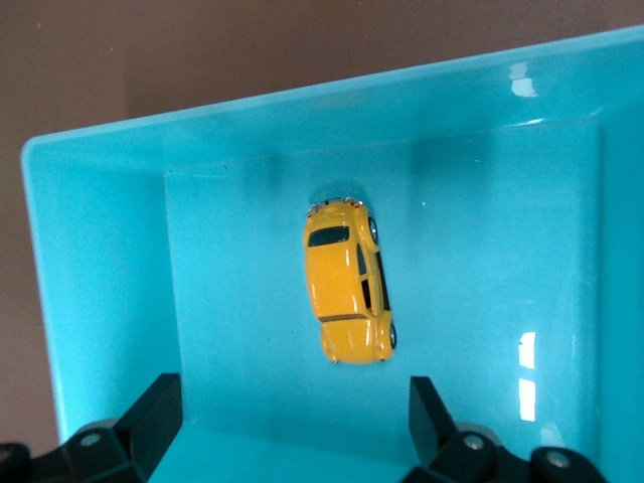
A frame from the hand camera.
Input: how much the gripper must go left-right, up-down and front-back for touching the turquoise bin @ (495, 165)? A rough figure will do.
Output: Right 0.11 metres / up 0.10 metres / forward 0.07 metres
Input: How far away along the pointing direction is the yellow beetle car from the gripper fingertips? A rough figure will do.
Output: Approx. 0.07 metres
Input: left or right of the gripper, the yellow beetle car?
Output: Right
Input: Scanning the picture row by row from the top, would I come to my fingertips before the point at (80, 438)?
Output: Yes
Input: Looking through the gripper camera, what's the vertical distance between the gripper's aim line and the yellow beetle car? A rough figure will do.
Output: Up 0.03 metres
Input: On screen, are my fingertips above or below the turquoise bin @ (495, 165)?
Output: Below
